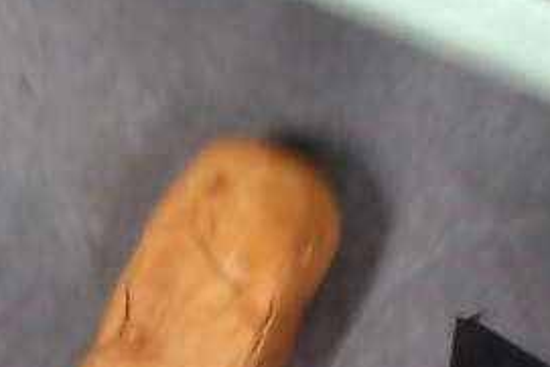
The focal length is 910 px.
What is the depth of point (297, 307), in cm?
24.0
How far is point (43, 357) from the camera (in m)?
0.294
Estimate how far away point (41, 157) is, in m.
0.309
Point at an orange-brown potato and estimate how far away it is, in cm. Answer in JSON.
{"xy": [195, 341], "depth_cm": 22.9}
